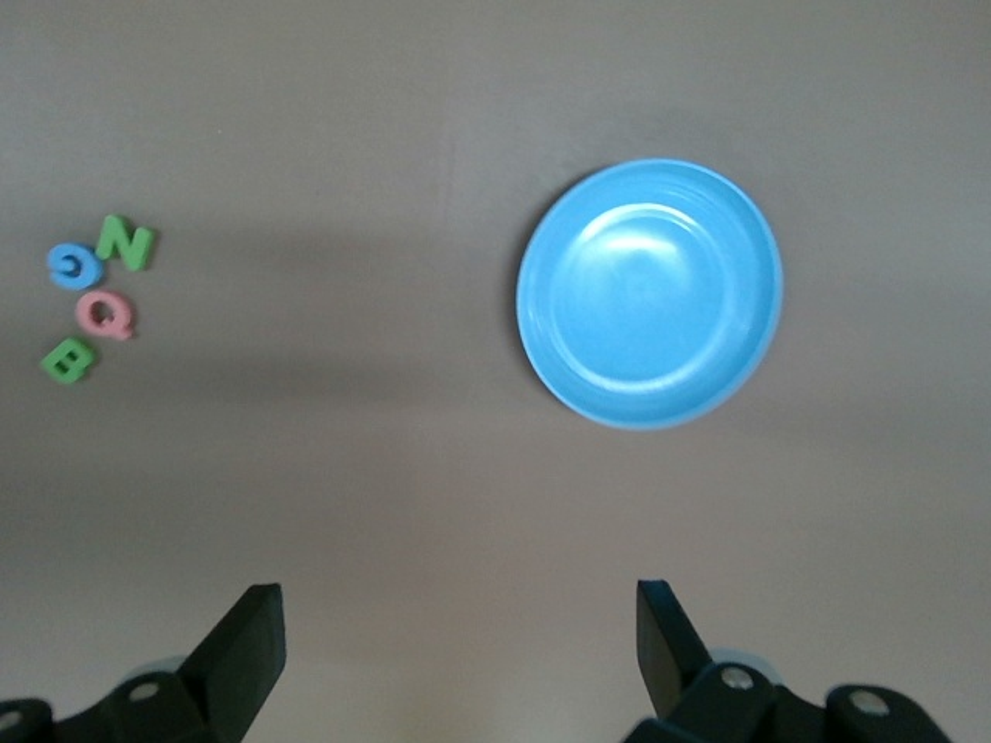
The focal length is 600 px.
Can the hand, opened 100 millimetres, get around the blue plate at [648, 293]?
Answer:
No
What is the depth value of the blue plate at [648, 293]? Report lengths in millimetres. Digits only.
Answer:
453
